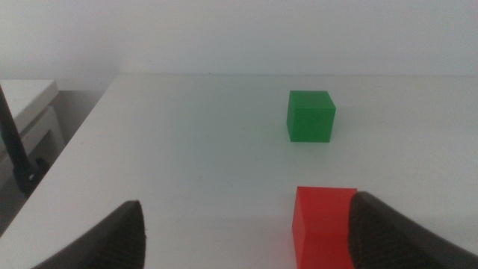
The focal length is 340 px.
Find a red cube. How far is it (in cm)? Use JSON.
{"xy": [321, 225], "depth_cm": 24.7}
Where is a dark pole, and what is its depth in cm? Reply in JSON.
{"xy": [15, 142], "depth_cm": 44.2}
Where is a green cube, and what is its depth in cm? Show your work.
Location: (311, 115)
Opposite edges: (311, 90), (311, 142)
Size in the image = 142 − 90 = 52 px
Physical size ≈ 7.3 cm
Distance = focal length × physical size ÷ size in the image = 340 × 7.3 ÷ 52 = 47.7 cm
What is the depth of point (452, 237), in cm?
31.0
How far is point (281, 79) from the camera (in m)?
0.631
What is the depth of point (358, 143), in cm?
45.5
